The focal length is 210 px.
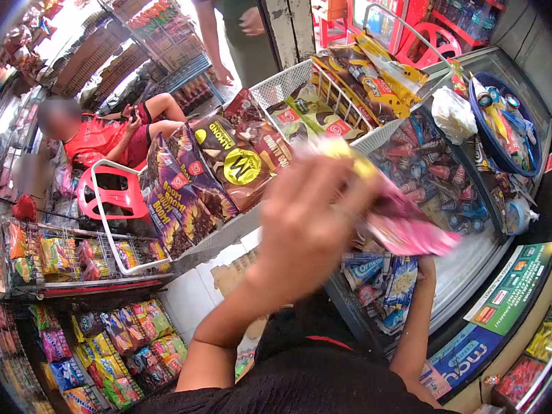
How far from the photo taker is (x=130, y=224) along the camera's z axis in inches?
51.04

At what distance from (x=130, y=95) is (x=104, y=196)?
98.3cm

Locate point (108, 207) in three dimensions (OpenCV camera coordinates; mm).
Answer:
(-1247, 0, 1215)

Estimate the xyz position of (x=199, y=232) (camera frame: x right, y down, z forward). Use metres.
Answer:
(-0.104, 0.035, 0.274)

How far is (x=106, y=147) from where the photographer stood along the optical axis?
3.315 feet

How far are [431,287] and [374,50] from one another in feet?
1.487

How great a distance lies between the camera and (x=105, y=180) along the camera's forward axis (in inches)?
45.68

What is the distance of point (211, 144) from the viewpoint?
28.8cm

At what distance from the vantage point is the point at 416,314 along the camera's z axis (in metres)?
0.307

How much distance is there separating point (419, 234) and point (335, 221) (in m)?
0.065

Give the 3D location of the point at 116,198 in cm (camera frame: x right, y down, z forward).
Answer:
(-102.5, -6.2, 108.3)

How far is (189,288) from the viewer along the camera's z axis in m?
1.403

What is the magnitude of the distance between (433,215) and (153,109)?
5.651 ft

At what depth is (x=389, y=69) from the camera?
240mm

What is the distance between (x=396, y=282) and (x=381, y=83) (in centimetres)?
35.0

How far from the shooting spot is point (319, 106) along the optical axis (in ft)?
1.229

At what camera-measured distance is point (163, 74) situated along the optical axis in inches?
53.53
